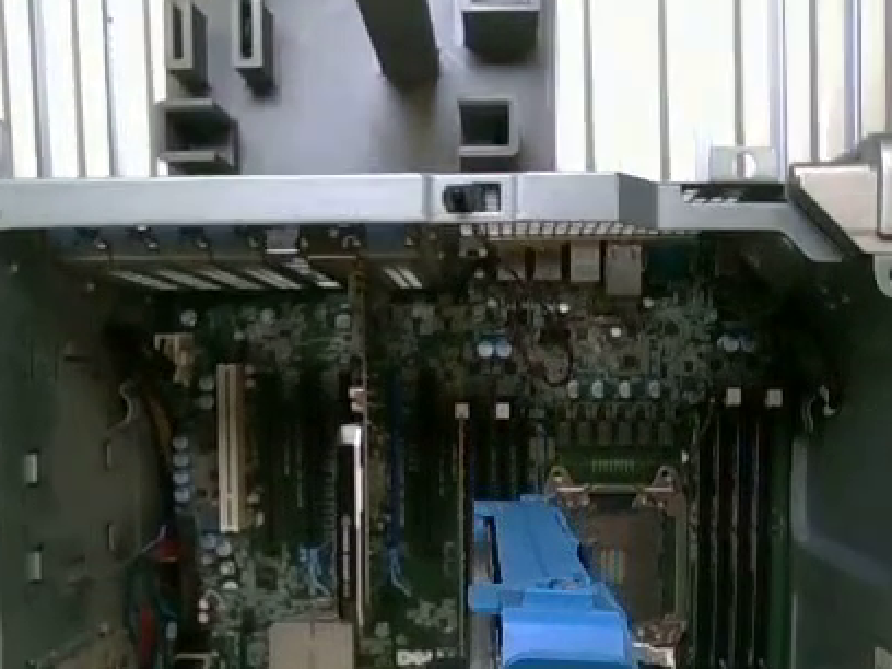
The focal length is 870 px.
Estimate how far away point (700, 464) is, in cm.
44.4
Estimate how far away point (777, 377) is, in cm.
43.6
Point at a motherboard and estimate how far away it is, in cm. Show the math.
Position in the image: (681, 497)
Endpoints: (175, 514), (786, 493)
Apparent size = √((786 - 175)² + (514 - 493)²) = 611 px
True size ≈ 31.9 cm
Depth = focal length × true size / apparent size = 870 × 31.9 / 611 = 45.4 cm
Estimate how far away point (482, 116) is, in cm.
42.7
